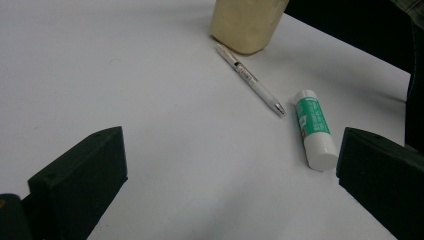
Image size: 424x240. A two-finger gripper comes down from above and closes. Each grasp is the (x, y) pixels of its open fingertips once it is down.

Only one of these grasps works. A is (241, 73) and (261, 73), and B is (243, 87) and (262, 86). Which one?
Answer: B

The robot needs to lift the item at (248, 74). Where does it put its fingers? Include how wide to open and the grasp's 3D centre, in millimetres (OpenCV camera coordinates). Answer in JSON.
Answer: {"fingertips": [[221, 75], [265, 79]], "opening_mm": 63, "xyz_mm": [42, -55, 278]}

